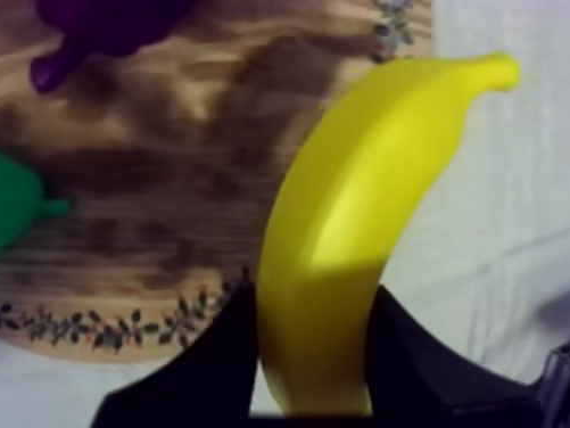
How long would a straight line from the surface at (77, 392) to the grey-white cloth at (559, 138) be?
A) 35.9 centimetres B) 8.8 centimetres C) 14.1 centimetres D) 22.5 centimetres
A)
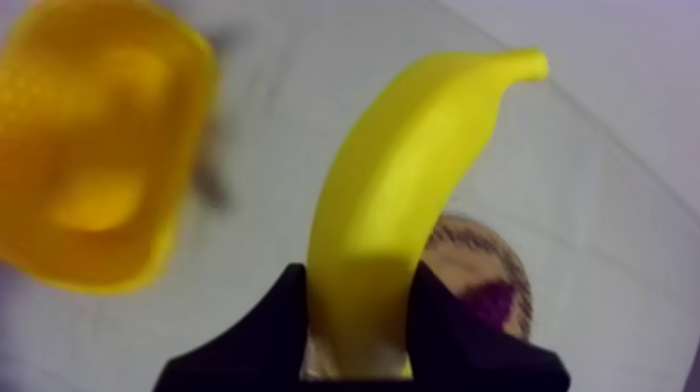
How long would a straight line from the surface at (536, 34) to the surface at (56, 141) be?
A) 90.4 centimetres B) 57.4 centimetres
B)
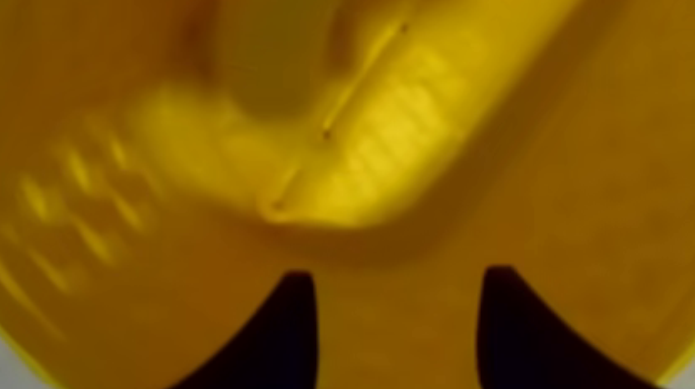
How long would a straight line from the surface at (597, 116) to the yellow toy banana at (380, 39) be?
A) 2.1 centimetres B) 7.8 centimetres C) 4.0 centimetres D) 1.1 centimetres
B)
